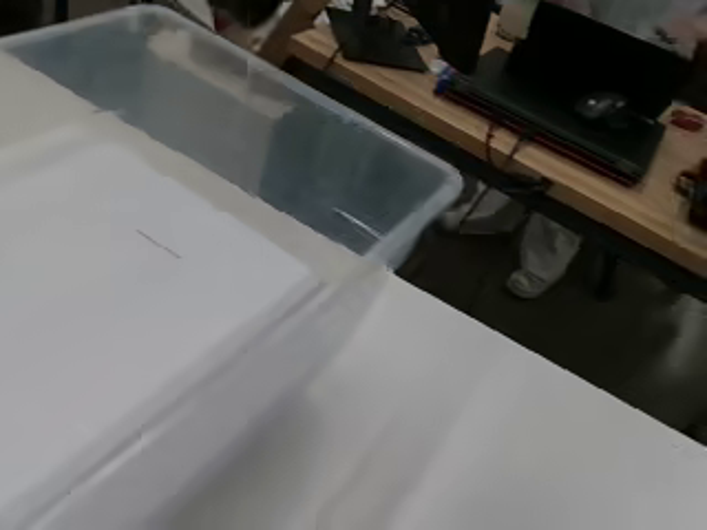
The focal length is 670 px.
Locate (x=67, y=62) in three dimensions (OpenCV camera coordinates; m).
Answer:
(-0.204, -0.143, 0.477)

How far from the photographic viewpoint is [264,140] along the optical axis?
1.691 ft

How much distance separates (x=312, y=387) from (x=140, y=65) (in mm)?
285

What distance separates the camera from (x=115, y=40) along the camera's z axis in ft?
1.628

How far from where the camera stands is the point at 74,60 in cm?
47.9

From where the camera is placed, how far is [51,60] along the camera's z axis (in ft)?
1.527

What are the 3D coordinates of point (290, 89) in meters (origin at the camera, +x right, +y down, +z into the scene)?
(-0.047, -0.126, 0.482)

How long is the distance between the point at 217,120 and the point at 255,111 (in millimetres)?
36

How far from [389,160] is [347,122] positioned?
0.040 meters

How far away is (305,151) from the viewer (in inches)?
19.75

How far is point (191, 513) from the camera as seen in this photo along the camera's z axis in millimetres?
434

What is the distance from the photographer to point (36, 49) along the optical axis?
45.2cm

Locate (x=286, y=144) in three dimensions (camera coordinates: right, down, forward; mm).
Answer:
(-53, -91, 508)

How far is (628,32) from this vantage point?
117.4 cm

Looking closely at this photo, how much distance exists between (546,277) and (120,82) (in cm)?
166.8

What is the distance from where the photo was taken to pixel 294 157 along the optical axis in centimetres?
50.9

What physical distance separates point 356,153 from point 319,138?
3.2 centimetres
